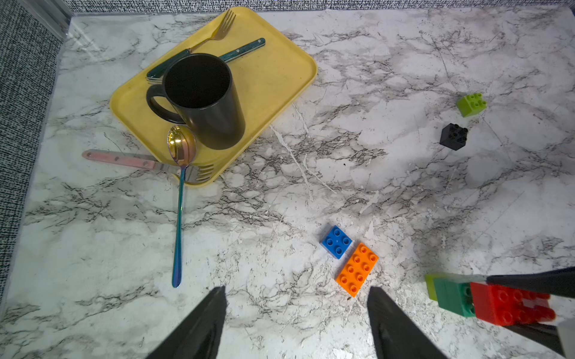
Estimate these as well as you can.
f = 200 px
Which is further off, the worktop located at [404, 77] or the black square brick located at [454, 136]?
worktop
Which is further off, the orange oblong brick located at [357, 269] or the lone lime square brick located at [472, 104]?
lone lime square brick
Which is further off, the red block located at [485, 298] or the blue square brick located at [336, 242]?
blue square brick
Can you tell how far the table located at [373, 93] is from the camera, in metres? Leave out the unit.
0.365
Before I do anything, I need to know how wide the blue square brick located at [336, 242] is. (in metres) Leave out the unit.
0.032
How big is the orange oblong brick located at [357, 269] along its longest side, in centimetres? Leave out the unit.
6.2
